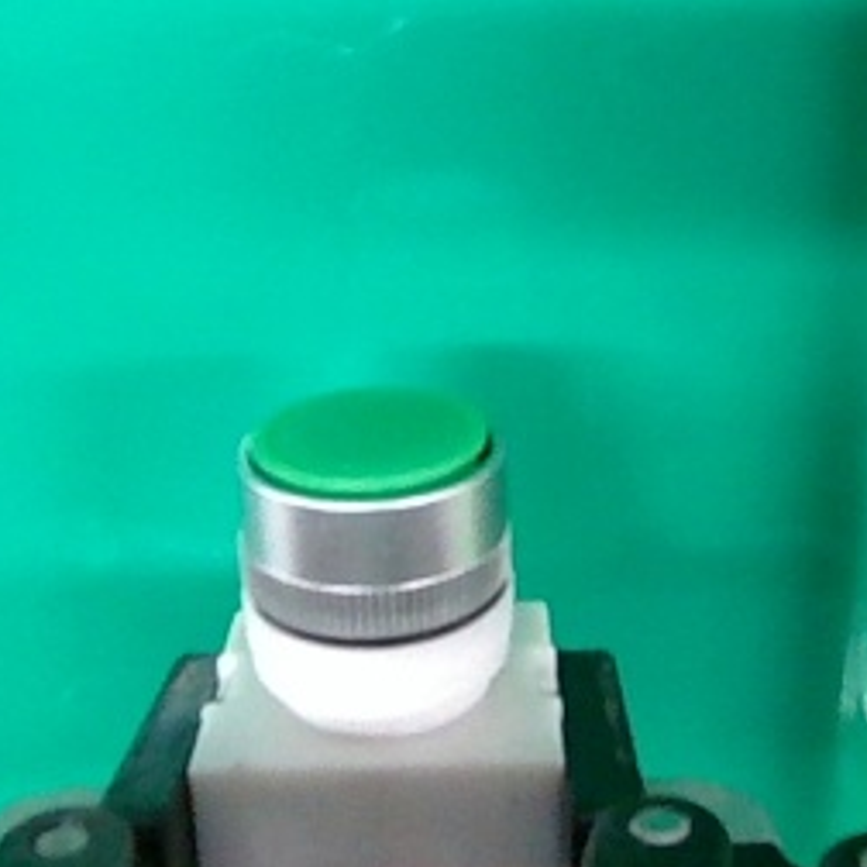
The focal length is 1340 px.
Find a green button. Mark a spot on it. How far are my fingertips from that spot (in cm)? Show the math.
Where the fingertips would meet: at (398, 787), depth ≈ 16.4 cm
Green button: at (359, 442), depth ≈ 14.0 cm
Ahead = object depth − fingertip depth = 14.0 − 16.4 = -2.4 cm
Right of the fingertips ≈ -0.3 cm
Down from the fingertips ≈ -4.6 cm
Distance = √(ahead² + right² + down²) = √((-2.4)² + (-0.3)² + (-4.6)²) = 5.2 cm
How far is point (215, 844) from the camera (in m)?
0.13
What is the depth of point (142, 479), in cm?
18.9
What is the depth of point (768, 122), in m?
0.17
